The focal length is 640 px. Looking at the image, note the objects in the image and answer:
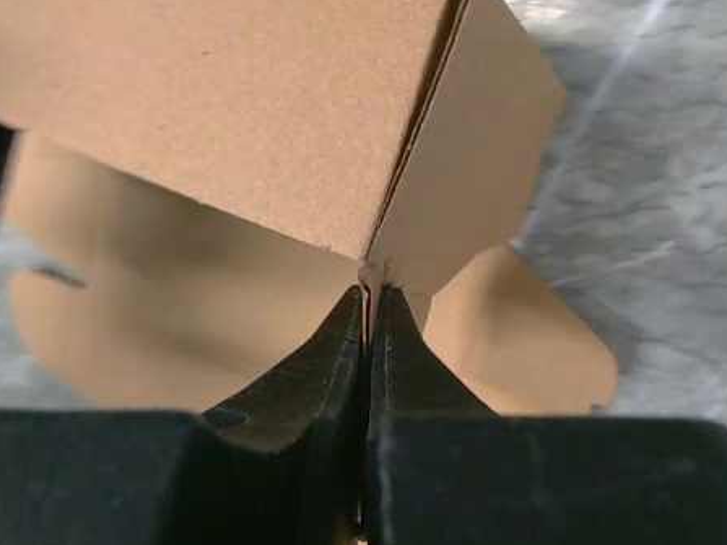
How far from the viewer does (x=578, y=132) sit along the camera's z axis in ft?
0.601

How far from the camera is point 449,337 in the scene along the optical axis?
0.207m

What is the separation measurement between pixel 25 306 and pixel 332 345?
10.41 inches

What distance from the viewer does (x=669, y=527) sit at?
31mm

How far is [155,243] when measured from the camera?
261mm

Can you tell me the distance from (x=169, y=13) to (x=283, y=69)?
2.7cm

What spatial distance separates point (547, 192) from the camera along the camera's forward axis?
7.55 inches

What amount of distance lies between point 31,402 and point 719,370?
31.5 cm

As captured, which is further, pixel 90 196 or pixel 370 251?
pixel 90 196

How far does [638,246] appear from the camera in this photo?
7.24 inches

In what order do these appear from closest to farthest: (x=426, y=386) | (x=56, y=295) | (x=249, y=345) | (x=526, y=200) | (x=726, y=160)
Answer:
(x=426, y=386) < (x=726, y=160) < (x=526, y=200) < (x=249, y=345) < (x=56, y=295)

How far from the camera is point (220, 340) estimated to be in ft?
0.807

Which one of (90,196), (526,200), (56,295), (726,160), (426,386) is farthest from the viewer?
(56,295)

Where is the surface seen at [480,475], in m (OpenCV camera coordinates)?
(0.006, 0.010, 0.033)

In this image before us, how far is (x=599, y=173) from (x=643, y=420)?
0.163m

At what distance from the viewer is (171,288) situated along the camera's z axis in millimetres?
260

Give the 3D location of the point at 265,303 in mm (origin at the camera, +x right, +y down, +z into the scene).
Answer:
(-35, 11, 232)

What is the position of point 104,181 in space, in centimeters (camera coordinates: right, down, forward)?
(-10.8, -3.8, 26.9)

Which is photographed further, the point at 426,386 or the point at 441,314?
the point at 441,314

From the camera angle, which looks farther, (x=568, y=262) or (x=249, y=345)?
(x=249, y=345)

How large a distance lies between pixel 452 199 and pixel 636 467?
0.104 metres

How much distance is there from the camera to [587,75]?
178mm

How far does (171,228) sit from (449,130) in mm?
166
